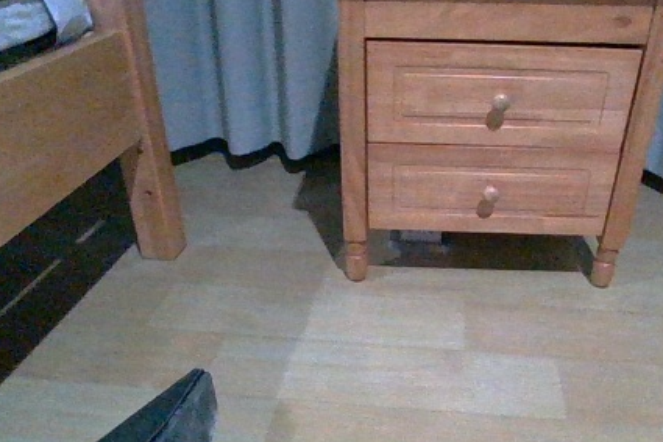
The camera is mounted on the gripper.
Moving the drawer @ (434, 92) away from the photo's centre by pulling: which side is the puller on, right or left?
a) right
b) left
-> a) right
Suppose a toy car drives from the drawer @ (434, 92) straight to the photo's left side. Does it have to cross the middle of the photo?
a) yes
b) no
-> a) yes
